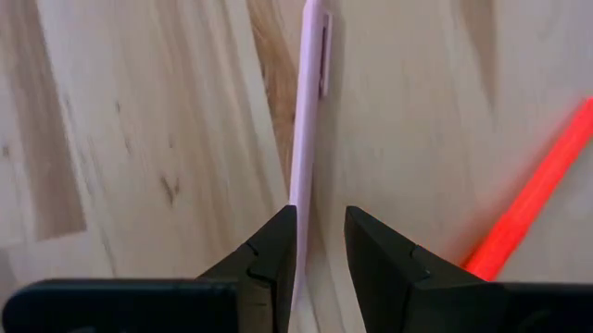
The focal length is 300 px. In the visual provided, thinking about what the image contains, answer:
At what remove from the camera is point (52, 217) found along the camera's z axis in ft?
0.419

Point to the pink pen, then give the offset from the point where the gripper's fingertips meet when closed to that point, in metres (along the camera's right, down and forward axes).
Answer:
(304,139), offset (-0.008, -0.032, 0.025)

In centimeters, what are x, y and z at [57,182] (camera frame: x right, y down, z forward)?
(-10.4, 0.6, 12.8)

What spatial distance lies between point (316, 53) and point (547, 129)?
119mm

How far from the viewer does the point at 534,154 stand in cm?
14.5

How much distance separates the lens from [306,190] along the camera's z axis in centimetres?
13.6

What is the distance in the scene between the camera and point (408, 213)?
5.53 inches

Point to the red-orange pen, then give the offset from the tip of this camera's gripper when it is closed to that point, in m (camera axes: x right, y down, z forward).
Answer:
[528, 203], offset (0.094, -0.004, 0.024)

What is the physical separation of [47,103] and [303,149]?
112mm

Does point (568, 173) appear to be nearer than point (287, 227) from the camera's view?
No

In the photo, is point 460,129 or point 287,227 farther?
point 460,129

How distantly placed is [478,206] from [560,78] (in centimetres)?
7.6

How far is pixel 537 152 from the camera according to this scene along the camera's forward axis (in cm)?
14.5

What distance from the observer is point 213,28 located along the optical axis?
0.437ft

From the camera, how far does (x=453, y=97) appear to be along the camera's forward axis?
14.2 cm

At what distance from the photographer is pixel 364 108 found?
139 mm

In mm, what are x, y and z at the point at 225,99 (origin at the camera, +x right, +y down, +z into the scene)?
(-33, -31, 134)

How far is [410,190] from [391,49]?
0.066 m
